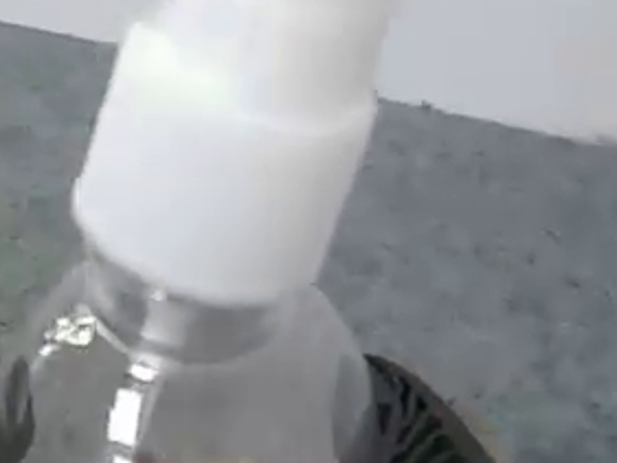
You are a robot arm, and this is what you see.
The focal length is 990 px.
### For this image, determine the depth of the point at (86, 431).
Somewhere near 0.116 meters.

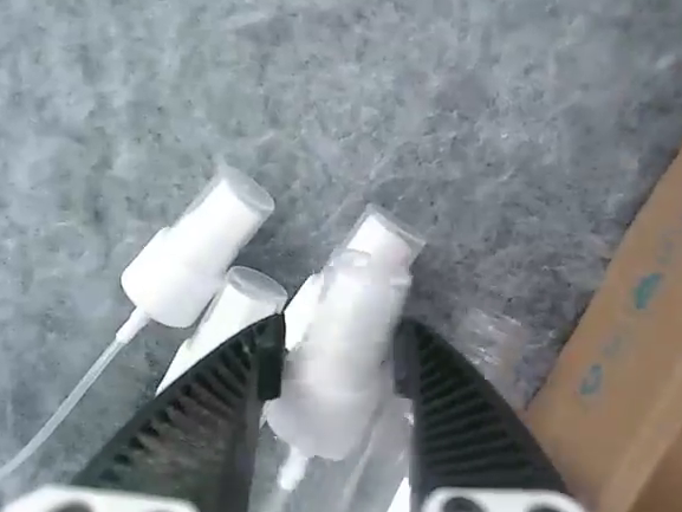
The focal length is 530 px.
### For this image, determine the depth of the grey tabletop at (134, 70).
Somewhere near 0.157 meters.

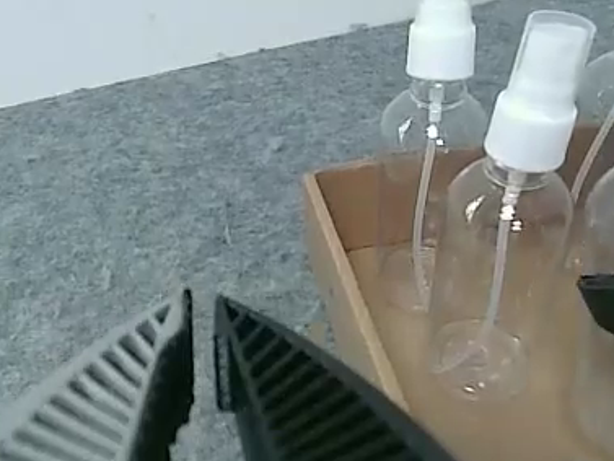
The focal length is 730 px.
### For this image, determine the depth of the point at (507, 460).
Somewhere near 0.252 meters.

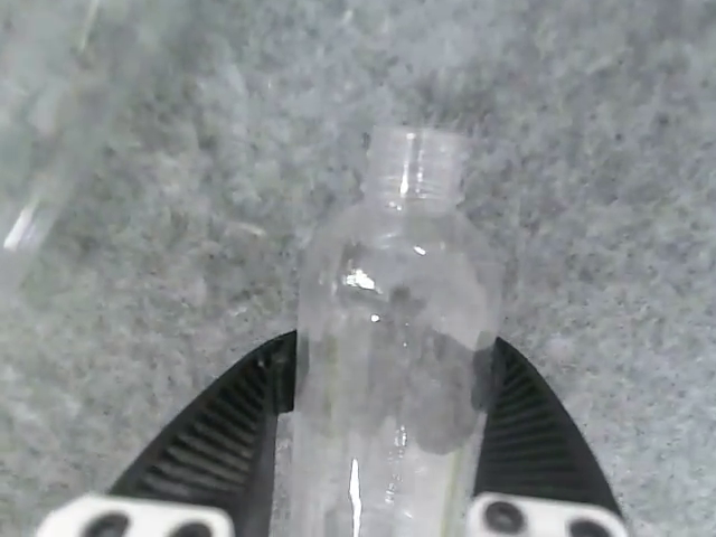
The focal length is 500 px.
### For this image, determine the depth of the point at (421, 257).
Somewhere near 0.116 meters.

